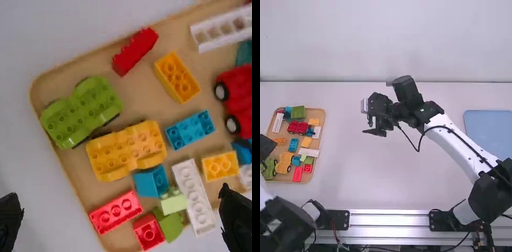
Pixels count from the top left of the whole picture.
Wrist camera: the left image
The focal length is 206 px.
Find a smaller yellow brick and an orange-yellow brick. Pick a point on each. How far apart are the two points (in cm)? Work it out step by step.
Smaller yellow brick: at (220, 166), depth ~ 27.0 cm
Orange-yellow brick: at (177, 78), depth ~ 27.1 cm
Offset in the image plane ~ 12.9 cm
Depth offset = 27.1 - 27.0 = 0.1 cm
Distance = sqrt(offset in the image plane**2 + depth offset**2) = sqrt(12.9**2 + 0.1**2) = 12.9 cm
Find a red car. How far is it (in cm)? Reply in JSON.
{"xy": [246, 100], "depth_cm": 27.2}
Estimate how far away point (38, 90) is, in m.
0.268
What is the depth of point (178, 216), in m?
0.258
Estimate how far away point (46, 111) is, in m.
0.244
